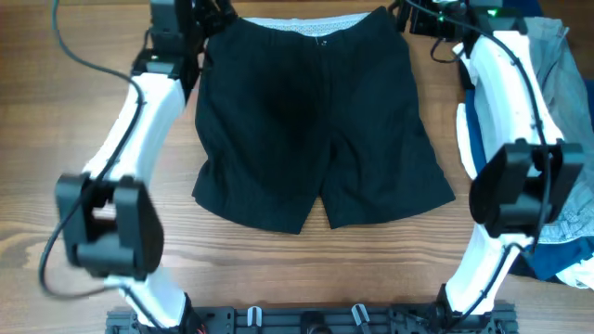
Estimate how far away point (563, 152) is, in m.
0.47
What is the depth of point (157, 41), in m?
0.62
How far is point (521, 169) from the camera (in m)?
0.48
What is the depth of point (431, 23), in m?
0.73
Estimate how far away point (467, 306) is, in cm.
65.7
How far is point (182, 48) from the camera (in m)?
0.62
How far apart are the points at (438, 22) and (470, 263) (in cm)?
39.3
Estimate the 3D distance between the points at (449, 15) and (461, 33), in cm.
10.1
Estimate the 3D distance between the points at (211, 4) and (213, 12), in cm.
1.4
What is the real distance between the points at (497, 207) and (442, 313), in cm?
27.0
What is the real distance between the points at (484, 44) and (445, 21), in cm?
14.9
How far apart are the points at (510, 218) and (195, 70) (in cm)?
47.1
